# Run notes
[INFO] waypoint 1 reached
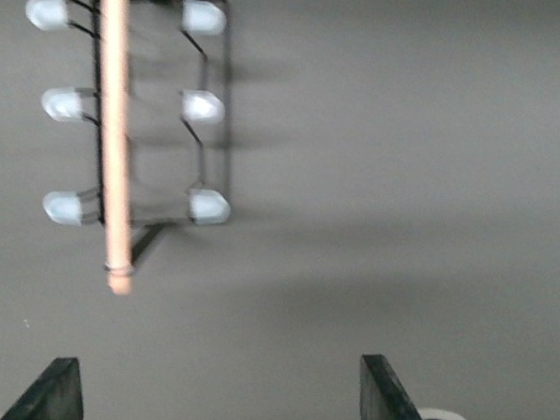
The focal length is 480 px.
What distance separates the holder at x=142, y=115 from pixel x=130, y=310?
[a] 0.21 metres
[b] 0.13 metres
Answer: [a] 0.21 metres
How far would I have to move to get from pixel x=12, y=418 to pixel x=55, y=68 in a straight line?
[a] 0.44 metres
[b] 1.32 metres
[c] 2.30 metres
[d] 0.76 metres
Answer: [a] 0.44 metres
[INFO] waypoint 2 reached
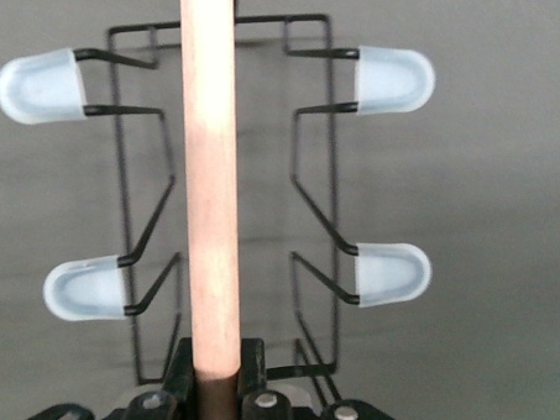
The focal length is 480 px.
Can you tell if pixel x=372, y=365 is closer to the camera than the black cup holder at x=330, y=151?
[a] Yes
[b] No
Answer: [b] No
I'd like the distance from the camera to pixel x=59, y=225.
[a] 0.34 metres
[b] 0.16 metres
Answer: [a] 0.34 metres
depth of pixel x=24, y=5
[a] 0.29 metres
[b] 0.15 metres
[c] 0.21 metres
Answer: [a] 0.29 metres
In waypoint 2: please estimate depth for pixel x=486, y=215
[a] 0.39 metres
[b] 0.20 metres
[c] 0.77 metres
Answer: [a] 0.39 metres
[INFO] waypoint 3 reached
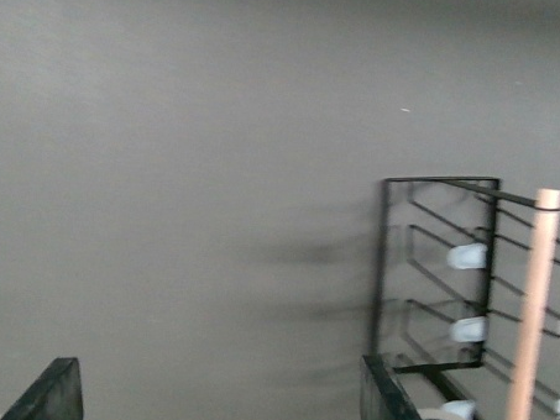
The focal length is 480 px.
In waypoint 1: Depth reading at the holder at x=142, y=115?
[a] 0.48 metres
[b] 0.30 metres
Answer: [a] 0.48 metres
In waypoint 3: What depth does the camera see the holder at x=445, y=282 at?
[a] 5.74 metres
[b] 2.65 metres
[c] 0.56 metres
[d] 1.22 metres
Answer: [c] 0.56 metres
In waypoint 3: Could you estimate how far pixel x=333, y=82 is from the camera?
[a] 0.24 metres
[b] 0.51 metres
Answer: [b] 0.51 metres
